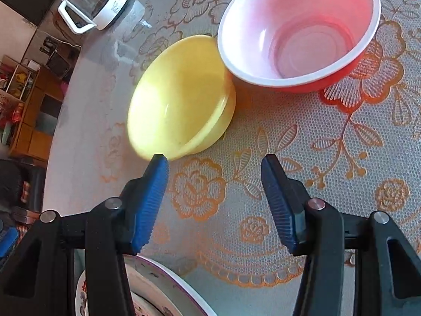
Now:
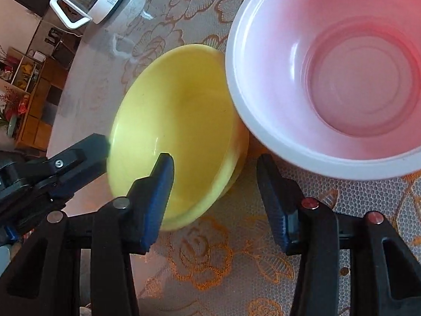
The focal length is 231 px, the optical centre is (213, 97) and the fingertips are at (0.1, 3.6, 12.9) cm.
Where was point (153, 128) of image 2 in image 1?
[162, 101]
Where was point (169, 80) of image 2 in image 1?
[177, 62]
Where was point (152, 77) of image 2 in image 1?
[164, 61]
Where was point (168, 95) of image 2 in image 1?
[175, 73]
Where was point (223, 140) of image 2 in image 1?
[216, 102]
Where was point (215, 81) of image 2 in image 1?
[210, 61]
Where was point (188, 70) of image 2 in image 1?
[191, 53]
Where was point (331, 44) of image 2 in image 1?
[290, 32]
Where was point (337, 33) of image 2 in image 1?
[295, 24]
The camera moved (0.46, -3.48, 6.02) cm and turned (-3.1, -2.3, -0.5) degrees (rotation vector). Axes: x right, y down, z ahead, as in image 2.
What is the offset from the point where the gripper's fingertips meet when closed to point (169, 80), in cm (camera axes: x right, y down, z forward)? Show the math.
Same point in image 1: (177, 62)
Lens distortion: small
Without the rotation = (177, 62) rotated by (3.1, 2.3, 0.5) degrees = (187, 49)
Parallax in y = 49 − 80 = -31 px
Pixels from centre = 49 − 97 = -48 px
Depth = (focal length × move down − pixels from centre × move ahead) ÷ parallax = (231 × (-3.48) − (-48) × 6.02) ÷ (-31) = (-803.88 − (-288.96)) ÷ (-31) = -514.92 ÷ (-31) = 16.6 cm
Right of the camera = (x − centre x) × depth ÷ focal length = (169 − 213) × 16.6 ÷ 231 = -3.2 cm
Down from the camera = (y − centre y) × depth ÷ focal length = (80 − 97) × 16.6 ÷ 231 = -1.2 cm
Offset = (right, down, depth) − fingertips = (-3.2, -1.2, 16.6) − (0.1, 3.6, 12.9) = (-3.3, -4.8, 3.7) cm
Between the fingers? no
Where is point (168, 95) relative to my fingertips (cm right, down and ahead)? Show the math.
Same point in image 1: (175, 73)
Lens distortion: small
Without the rotation = (175, 73) rotated by (3.1, 2.3, 0.5) degrees = (184, 60)
Parallax in y = 60 − 95 = -35 px
Pixels from centre = 60 − 97 = -37 px
Depth = (focal length × move down − pixels from centre × move ahead) ÷ parallax = (231 × (-3.48) − (-37) × 6.02) ÷ (-35) = (-803.88 − (-222.74)) ÷ (-35) = -581.14 ÷ (-35) = 16.6 cm
Right of the camera = (x − centre x) × depth ÷ focal length = (168 − 213) × 16.6 ÷ 231 = -3.2 cm
Down from the camera = (y − centre y) × depth ÷ focal length = (95 − 97) × 16.6 ÷ 231 = -0.1 cm
Offset = (right, down, depth) − fingertips = (-3.2, -0.1, 16.6) − (0.1, 3.6, 12.9) = (-3.3, -3.7, 3.7) cm
Between the fingers? no
